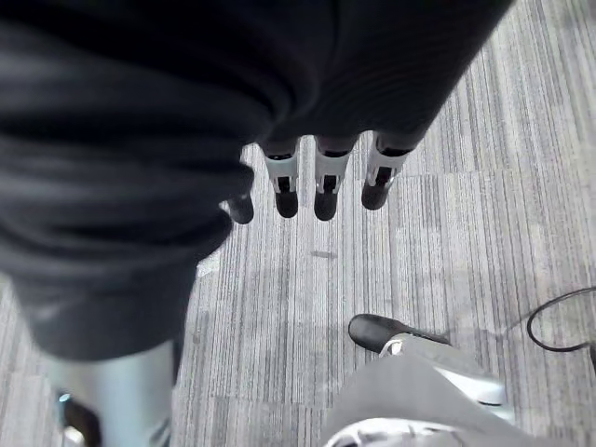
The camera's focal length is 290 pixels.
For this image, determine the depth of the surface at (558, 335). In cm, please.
52 cm.
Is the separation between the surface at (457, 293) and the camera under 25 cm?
No.
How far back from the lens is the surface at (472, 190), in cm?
60 cm.
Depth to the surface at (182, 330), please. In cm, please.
9 cm.
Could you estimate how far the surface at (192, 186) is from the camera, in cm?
6 cm.
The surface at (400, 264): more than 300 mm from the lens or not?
Yes.
